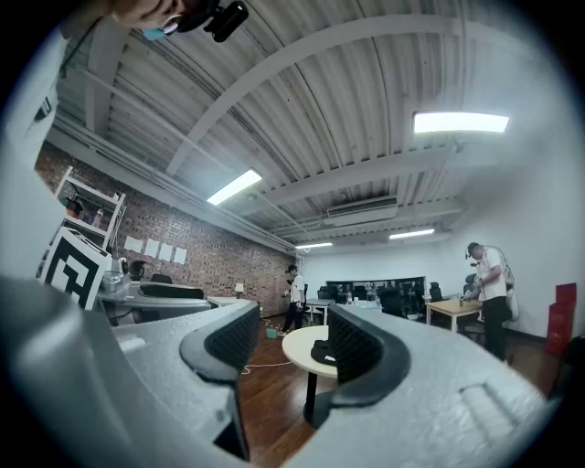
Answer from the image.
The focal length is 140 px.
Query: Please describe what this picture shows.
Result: A wide-angle view past the two dark jaws of a gripper shows a large room with a corrugated ceiling, bright rectangular lights, several tables, and people standing in it.
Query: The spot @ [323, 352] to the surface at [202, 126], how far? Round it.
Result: 8 feet.
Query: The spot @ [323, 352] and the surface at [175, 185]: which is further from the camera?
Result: The surface at [175, 185].
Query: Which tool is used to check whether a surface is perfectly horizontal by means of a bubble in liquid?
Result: A spirit level
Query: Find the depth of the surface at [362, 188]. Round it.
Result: 8 feet.
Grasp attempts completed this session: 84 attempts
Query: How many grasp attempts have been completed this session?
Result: 84 attempts
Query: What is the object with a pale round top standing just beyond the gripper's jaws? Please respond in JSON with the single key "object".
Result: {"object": "table"}
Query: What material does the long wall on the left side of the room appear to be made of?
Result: Brown brick
